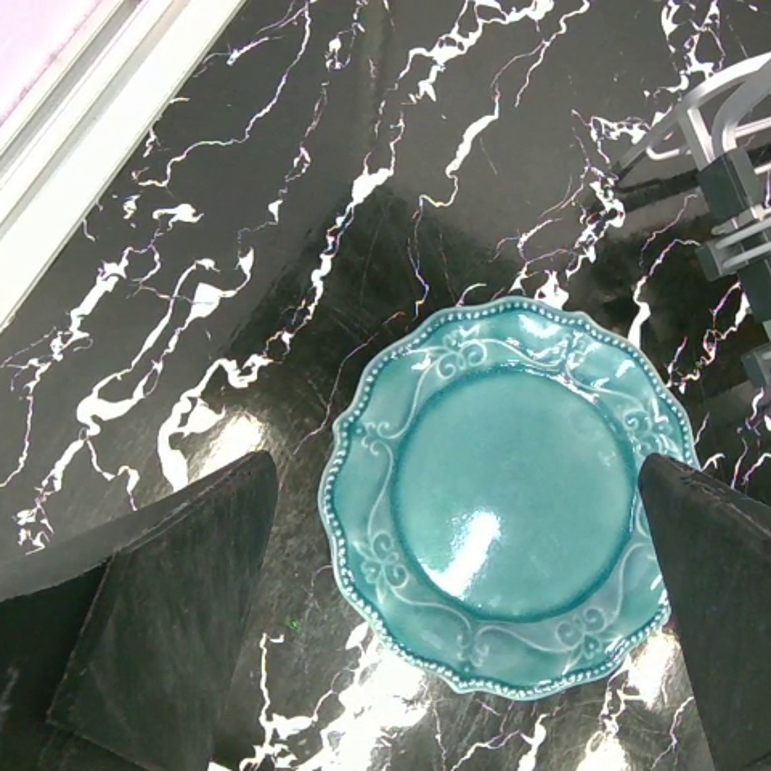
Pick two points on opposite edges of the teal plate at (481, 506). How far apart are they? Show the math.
Actual size ≈ 20.2 cm
Opposite edges: (469, 689), (538, 302)
Apparent size = √((538 − 469)² + (689 − 302)²) = 393 px
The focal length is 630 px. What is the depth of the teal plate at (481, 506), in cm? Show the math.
Depth = focal length × actual size ÷ apparent size = 630 × 20.2 ÷ 393 = 32.4 cm
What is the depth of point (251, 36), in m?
0.347
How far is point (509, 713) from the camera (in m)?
0.336
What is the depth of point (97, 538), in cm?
9.2
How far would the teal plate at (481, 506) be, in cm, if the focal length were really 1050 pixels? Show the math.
Depth = focal length × actual size ÷ apparent size = 1050 × 20.2 ÷ 393 = 54.0 cm
